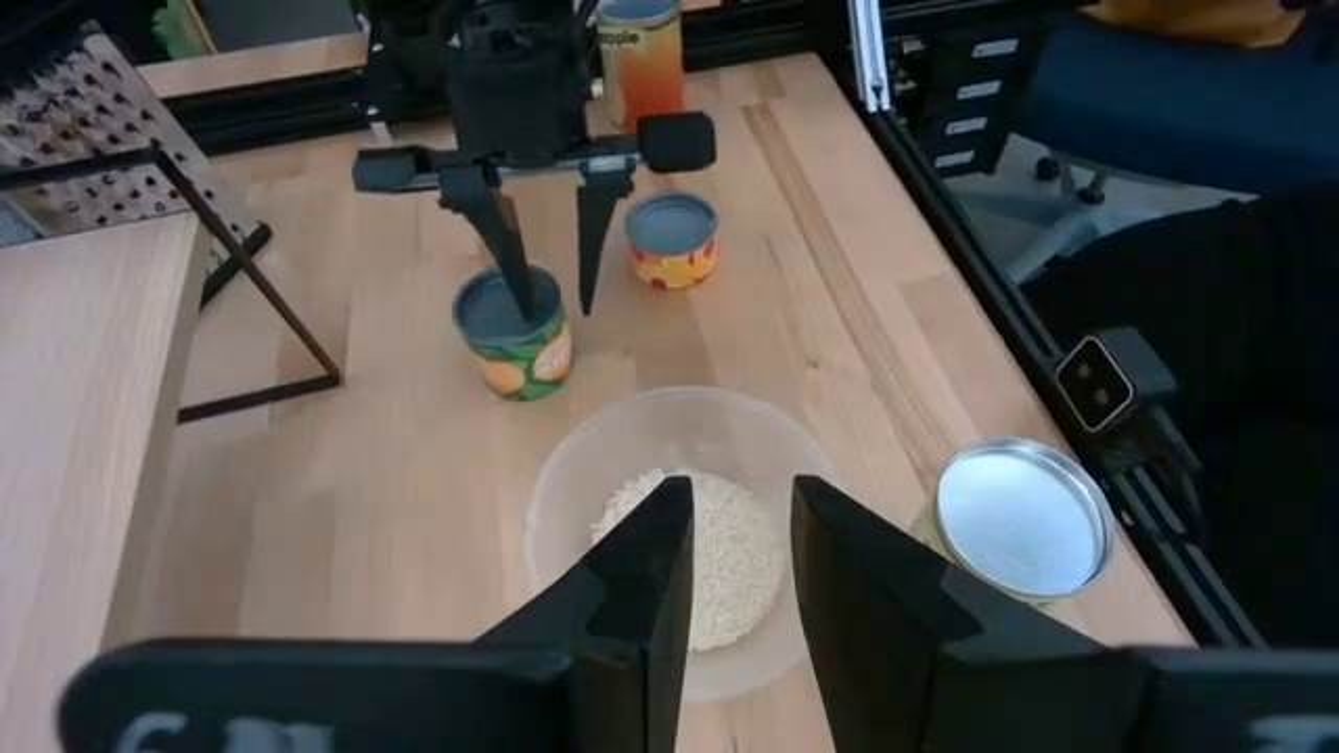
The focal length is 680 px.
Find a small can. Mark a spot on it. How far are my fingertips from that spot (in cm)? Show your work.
Where the fingertips would meet: at (738, 502), depth ≈ 11.0 cm
Small can: at (524, 346), depth ≈ 38.6 cm
Forward = object depth - fingertip depth = 38.6 - 11.0 = 27.6 cm
Right of the fingertips ≈ -9.7 cm
Down from the fingertips ≈ -4.1 cm
Distance = √(forward² + right² + down²) = √(27.6² + (-9.7)² + (-4.1)²) = 29.5 cm
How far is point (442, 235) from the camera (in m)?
0.516
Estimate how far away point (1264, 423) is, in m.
0.520
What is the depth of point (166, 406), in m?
0.261
